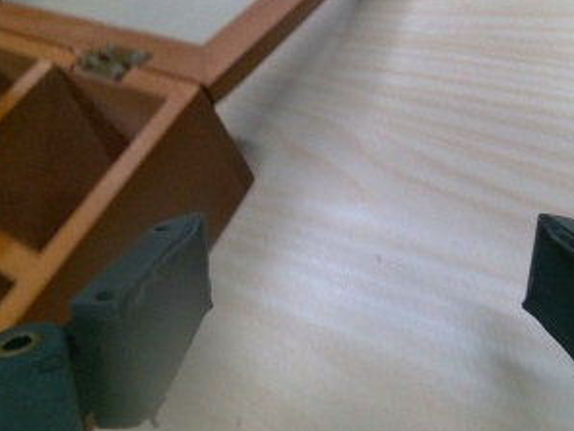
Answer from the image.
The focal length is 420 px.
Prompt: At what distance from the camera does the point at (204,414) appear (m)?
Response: The distance between the lens and the point at (204,414) is 0.136m.

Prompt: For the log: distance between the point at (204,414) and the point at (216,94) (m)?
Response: Straight-line distance, the point at (204,414) to the point at (216,94): 0.102m.

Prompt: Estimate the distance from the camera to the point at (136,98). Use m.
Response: In this image, the depth of the point at (136,98) is roughly 0.145m.

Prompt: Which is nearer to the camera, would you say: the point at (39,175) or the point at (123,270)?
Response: Looking at the point at (39,175) and the point at (123,270), what sits nearer the lens is the point at (123,270).

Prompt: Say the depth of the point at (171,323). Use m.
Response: The depth of the point at (171,323) is 0.081m.

